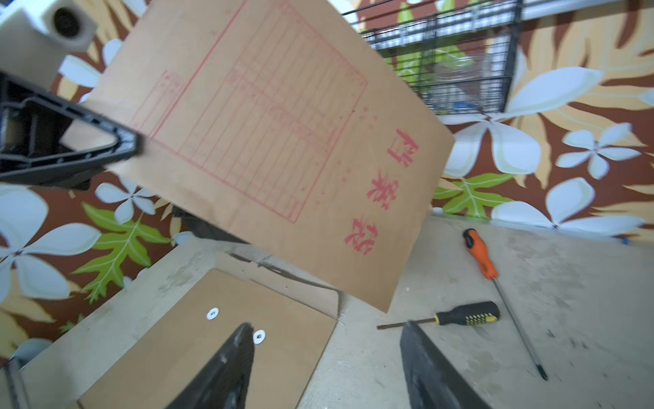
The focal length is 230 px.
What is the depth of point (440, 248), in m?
0.51
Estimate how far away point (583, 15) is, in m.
0.34
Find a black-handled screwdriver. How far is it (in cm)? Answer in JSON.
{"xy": [480, 313], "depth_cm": 35.9}
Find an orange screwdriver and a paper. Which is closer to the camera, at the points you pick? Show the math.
Orange screwdriver: at (475, 244), depth ≈ 45.8 cm
Paper: at (296, 147), depth ≈ 21.5 cm
Compare the depths: 21.5 < 45.8
Closer to the camera: paper
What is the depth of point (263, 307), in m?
0.48
